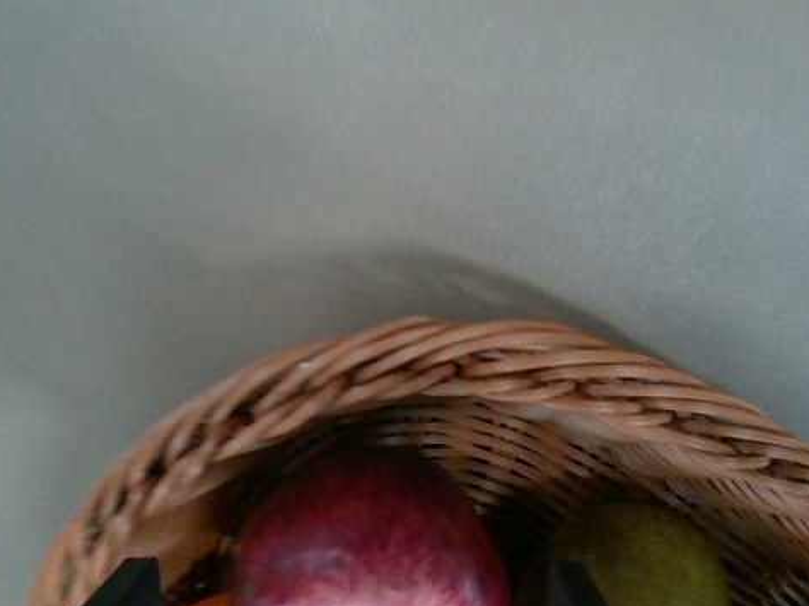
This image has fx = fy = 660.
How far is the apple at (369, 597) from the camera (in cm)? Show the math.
Real size ≈ 6.8 cm
Edge pixels: (234, 597), (509, 597)
Apparent size = 509 - 234 = 275 px
Depth = focal length × real size / apparent size = 660 × 6.8 / 275 = 16.3 cm
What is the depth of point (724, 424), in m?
0.165
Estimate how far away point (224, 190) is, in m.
0.209
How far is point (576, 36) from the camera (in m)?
0.193
